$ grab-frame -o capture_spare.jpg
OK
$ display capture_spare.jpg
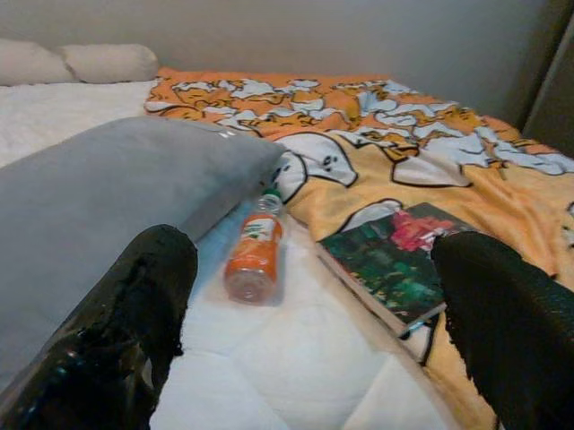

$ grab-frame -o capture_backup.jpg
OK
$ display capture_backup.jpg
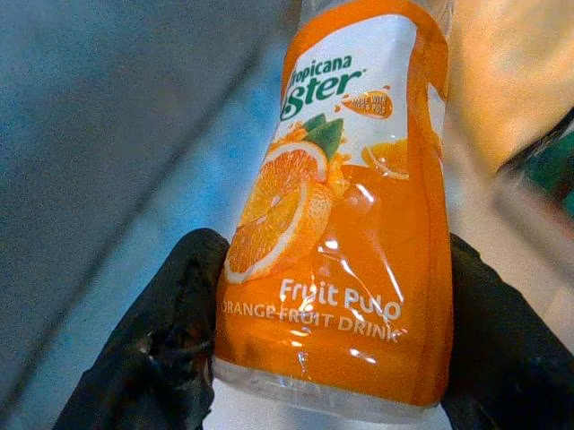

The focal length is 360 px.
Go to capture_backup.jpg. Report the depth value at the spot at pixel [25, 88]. approximately 9.8 centimetres
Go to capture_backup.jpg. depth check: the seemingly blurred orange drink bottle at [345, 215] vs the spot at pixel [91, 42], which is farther the spot at pixel [91, 42]
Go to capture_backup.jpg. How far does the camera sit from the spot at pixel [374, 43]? approximately 8.8 centimetres
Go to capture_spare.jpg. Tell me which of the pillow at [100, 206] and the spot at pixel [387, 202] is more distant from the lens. the spot at pixel [387, 202]
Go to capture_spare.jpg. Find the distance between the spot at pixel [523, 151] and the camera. approximately 78.1 centimetres
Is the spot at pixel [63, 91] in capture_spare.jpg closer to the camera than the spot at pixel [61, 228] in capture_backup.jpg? no
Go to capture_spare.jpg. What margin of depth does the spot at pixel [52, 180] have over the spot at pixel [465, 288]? approximately 23.3 centimetres
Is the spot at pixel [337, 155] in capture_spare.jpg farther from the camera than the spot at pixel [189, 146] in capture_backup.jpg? yes
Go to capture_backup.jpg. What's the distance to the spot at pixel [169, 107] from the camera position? approximately 14.8 centimetres
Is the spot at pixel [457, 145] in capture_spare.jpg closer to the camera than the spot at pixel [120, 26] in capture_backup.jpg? no
